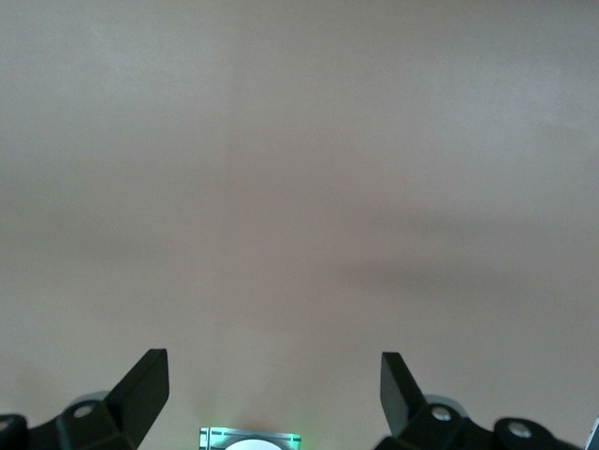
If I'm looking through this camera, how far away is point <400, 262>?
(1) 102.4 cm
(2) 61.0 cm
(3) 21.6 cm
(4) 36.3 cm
2

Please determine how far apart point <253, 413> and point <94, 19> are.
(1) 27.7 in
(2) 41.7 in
1

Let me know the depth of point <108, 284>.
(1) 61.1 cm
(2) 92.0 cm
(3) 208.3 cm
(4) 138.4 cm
1

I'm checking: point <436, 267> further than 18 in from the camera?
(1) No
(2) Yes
2

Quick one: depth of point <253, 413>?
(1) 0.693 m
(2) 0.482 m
1

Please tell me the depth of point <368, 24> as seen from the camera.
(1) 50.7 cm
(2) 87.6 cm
1

